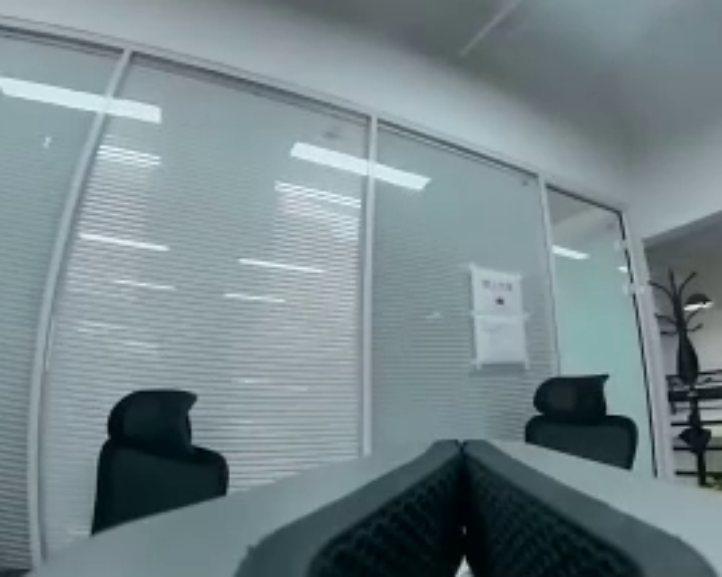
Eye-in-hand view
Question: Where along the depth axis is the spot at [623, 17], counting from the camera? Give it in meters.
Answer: Around 2.08 metres

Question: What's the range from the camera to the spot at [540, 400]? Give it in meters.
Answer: Around 1.49 metres

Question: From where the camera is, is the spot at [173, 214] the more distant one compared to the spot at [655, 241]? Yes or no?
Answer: No

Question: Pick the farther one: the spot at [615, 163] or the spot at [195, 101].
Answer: The spot at [615, 163]

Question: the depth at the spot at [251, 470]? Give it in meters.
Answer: Around 1.33 metres

